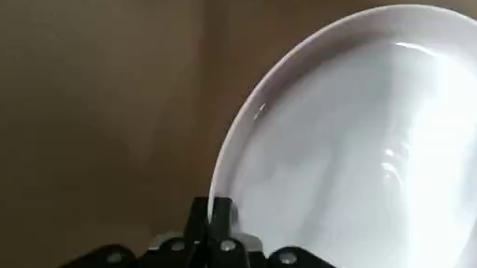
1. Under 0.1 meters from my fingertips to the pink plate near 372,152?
yes
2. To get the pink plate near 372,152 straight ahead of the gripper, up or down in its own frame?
up
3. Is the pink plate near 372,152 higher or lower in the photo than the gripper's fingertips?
higher
